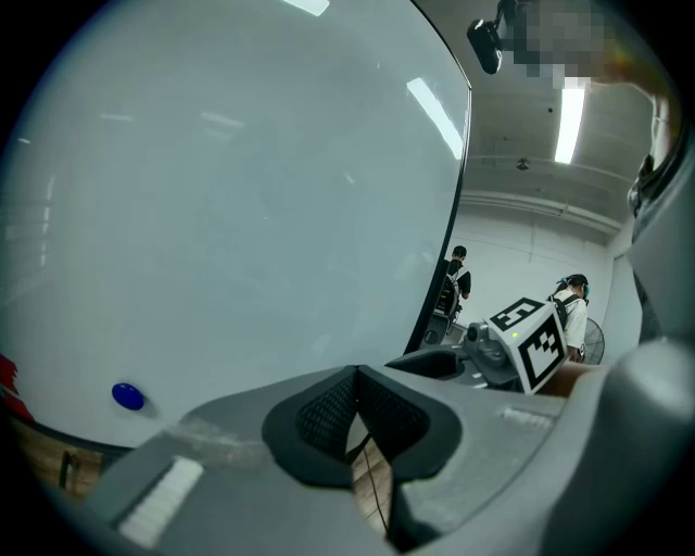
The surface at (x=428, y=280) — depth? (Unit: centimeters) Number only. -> 30.7
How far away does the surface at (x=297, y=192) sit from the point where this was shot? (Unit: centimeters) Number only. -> 12.1
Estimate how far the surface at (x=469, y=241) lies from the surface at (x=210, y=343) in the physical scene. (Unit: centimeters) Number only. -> 259.9
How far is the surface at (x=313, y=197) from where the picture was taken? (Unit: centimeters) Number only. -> 13.1
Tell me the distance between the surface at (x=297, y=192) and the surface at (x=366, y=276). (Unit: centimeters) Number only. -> 12.2
